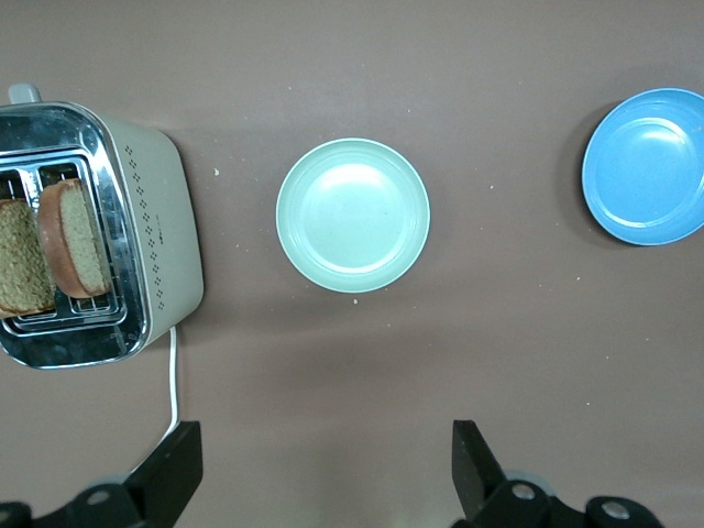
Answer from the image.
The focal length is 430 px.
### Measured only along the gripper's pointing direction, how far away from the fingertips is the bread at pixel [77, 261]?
Something like 20.2 centimetres.

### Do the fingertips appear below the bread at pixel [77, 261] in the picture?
Yes.

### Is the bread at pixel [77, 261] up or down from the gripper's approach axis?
Move the gripper up.

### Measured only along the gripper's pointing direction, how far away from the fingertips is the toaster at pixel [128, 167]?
Something like 25.4 centimetres.

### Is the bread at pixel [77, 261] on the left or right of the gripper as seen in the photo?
left

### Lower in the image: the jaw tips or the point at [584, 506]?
In the image, the point at [584, 506] appears lower than the jaw tips.

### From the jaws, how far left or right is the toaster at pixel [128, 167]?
Best guess: 20.8 centimetres left.

